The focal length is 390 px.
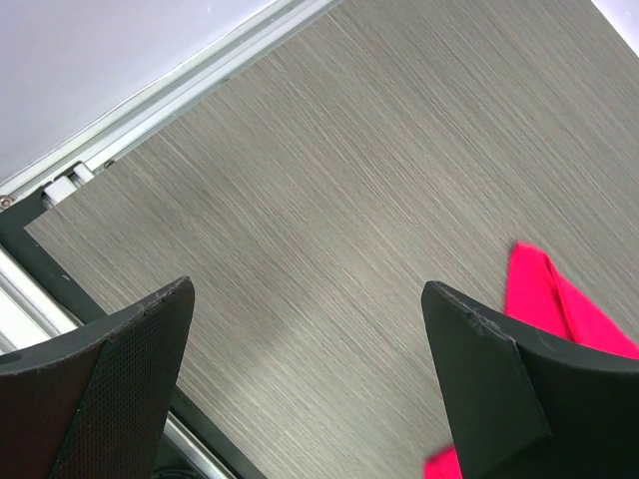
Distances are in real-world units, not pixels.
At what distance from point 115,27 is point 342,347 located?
33.2 cm

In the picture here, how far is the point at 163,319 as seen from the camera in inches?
4.59

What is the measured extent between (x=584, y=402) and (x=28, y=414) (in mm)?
89

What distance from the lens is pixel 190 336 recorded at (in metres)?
0.336

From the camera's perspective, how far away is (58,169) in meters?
0.351

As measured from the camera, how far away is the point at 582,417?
0.062 metres

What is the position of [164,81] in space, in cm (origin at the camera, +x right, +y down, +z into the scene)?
(-15.7, -16.1, 39.1)

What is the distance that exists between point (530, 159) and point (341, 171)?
236 millimetres

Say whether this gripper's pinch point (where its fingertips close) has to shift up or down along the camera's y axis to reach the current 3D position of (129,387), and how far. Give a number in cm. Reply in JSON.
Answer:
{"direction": "down", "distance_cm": 1.8}

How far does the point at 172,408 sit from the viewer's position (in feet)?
1.066

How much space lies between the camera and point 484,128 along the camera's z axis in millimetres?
449

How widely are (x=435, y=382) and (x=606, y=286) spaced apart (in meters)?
0.249

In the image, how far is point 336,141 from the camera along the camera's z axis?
400mm

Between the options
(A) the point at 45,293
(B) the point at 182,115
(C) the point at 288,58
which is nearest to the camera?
(A) the point at 45,293

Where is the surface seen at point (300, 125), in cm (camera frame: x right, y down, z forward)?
(-2.0, -11.7, 39.3)

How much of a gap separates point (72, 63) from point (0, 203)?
13.7 centimetres

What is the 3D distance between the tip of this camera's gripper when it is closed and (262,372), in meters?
0.224

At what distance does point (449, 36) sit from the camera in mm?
458

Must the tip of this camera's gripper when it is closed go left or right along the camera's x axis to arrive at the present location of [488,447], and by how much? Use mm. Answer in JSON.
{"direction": "right", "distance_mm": 45}

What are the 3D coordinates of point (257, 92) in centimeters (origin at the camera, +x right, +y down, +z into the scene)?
(-6.3, -14.8, 38.7)

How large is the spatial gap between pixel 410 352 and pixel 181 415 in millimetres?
216

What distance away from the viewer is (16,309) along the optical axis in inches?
12.04

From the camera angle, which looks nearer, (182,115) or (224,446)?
(224,446)

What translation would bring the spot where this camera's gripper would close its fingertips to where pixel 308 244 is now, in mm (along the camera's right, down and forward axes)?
(-8, -15, 225)

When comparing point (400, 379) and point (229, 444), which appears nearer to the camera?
point (229, 444)

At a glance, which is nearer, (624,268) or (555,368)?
(555,368)

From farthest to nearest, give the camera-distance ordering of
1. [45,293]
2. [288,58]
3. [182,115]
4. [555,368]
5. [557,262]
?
[557,262]
[288,58]
[182,115]
[45,293]
[555,368]
